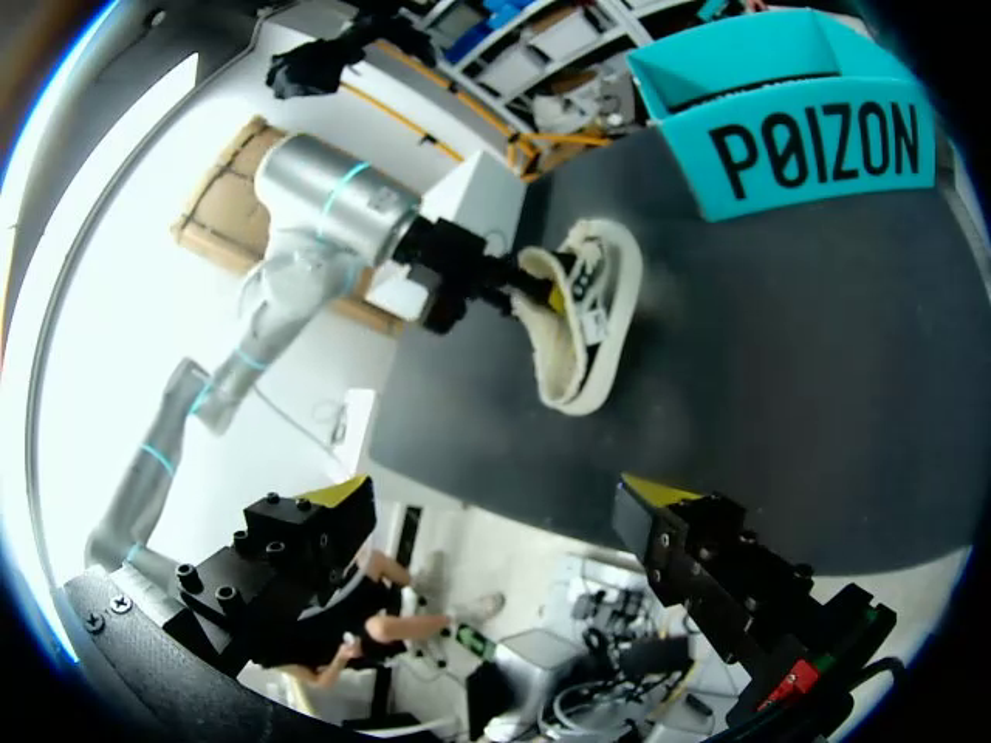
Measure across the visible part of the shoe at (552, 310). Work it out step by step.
Actual size ≈ 13.8 cm
Opposite edges: (512, 302), (627, 325)
Size in the image = sqrt((627 - 512)^2 + (325 - 302)^2) = 117 px
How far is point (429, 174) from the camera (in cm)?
188.2
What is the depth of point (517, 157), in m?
2.02
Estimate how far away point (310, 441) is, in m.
1.40
